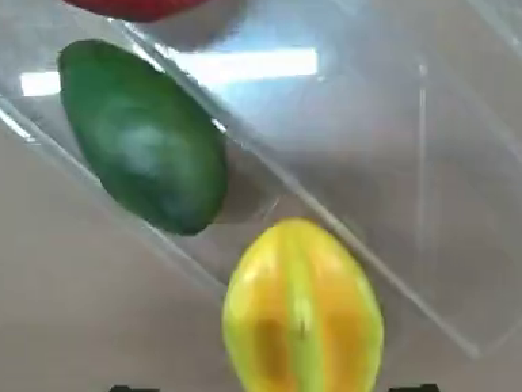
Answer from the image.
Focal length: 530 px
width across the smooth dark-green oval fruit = 52 mm.
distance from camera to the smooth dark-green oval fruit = 214 mm.
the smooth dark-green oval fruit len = 97 mm.
